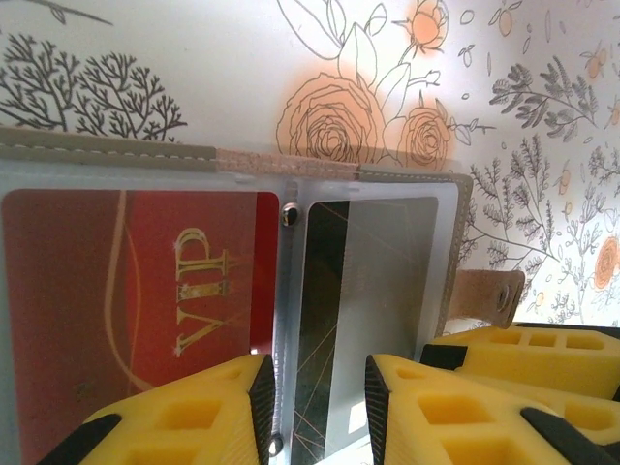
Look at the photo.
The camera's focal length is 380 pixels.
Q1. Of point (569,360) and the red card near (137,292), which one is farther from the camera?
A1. point (569,360)

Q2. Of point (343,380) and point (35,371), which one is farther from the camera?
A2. point (343,380)

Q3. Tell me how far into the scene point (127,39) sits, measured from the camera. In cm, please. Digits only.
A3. 7.8

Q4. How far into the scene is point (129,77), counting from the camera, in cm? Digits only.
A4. 8.0

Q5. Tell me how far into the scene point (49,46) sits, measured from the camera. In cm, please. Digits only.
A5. 7.1

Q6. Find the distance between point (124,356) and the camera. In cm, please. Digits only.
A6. 7.8

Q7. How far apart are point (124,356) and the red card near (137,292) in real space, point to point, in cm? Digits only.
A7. 1.4

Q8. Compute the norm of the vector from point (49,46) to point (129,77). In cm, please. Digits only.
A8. 1.4

